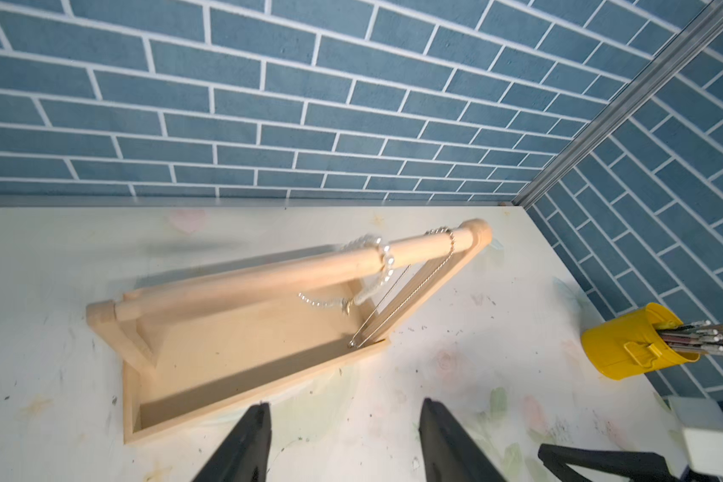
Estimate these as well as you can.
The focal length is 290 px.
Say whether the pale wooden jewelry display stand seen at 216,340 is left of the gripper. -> Yes
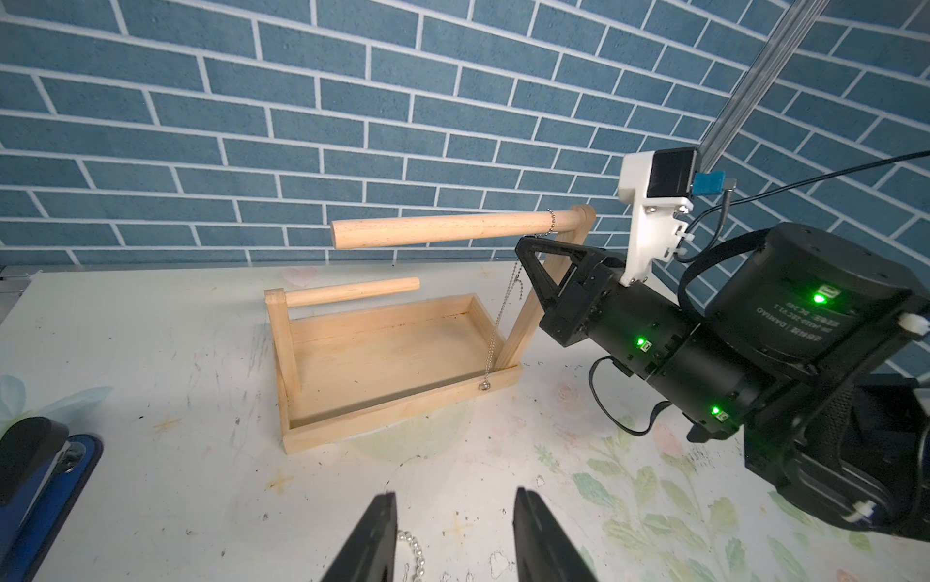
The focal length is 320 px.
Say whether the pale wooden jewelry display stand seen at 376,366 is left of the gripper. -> Yes
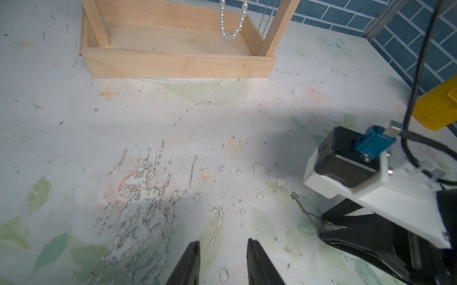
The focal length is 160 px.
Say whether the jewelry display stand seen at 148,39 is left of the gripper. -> Yes
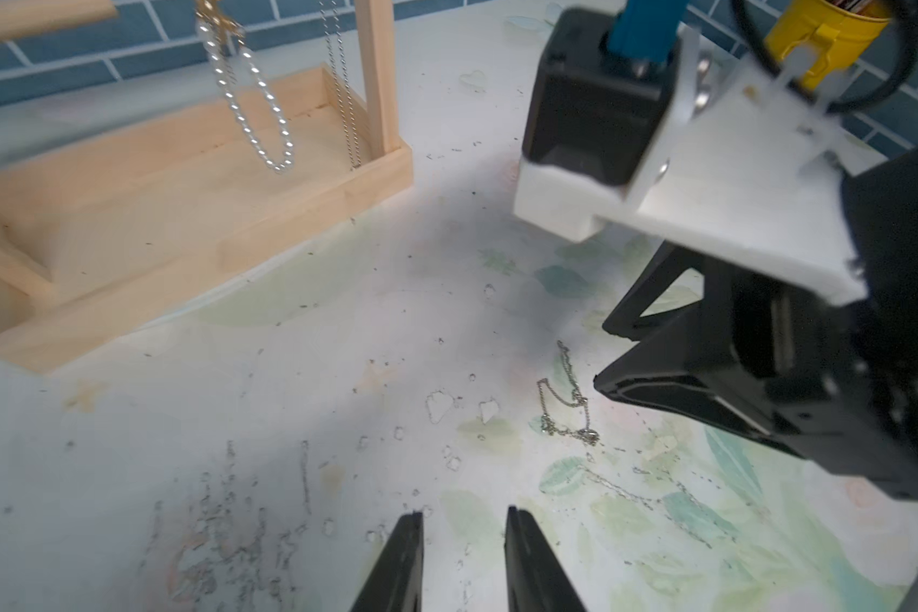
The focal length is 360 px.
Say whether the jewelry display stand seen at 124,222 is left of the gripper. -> Yes
